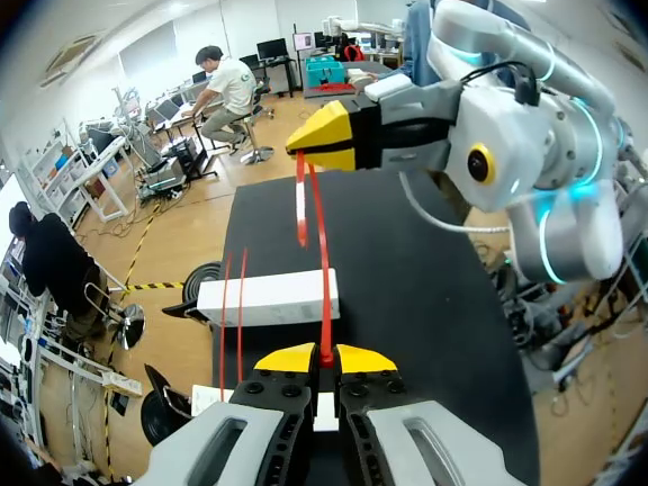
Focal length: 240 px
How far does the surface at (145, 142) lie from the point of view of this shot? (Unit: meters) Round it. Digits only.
1.9

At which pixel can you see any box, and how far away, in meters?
(268, 298), 0.4 m

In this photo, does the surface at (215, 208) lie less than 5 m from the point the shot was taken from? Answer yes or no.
Yes.

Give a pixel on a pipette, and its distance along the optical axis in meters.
Not in view.

